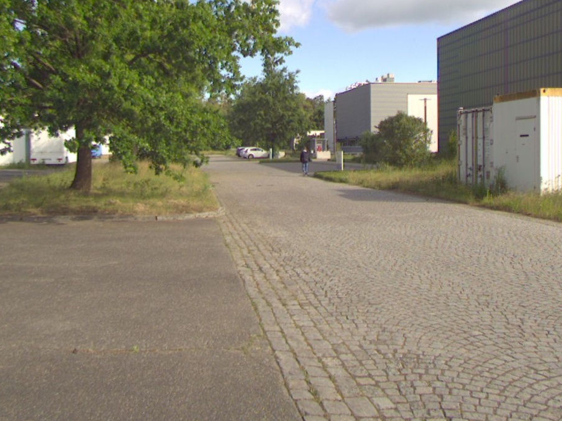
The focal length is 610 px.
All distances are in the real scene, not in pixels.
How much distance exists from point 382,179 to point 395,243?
13.2 m

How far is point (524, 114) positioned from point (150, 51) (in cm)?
976

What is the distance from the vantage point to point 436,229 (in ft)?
36.6

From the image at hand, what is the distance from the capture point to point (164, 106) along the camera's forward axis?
12428 mm

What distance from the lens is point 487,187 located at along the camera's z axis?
18146 mm

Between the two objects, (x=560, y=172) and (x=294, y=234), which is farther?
(x=560, y=172)

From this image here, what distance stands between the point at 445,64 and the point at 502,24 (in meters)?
9.53

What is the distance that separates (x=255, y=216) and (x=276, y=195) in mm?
5465

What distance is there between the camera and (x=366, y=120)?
7522 cm

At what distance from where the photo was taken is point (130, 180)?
19440mm

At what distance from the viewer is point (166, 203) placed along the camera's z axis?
14.5 m

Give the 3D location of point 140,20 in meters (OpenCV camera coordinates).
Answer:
(-2.78, -3.60, 11.72)

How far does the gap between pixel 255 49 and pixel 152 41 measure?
2944 mm

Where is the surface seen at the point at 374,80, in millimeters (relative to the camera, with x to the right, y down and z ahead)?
(11049, -14852, 72610)

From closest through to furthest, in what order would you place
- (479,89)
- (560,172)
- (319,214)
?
(319,214), (560,172), (479,89)

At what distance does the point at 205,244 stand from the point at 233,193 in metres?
11.5

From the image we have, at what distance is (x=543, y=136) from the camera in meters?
15.5

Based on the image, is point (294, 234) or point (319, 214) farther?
point (319, 214)

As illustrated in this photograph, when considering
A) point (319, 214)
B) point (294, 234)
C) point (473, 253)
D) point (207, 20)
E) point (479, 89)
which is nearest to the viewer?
point (473, 253)

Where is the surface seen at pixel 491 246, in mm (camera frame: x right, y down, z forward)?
(3038, 483, 9252)

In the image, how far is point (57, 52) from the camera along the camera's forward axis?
51.4 feet

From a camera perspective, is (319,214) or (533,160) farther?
(533,160)

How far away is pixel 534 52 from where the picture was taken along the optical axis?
38.8 meters
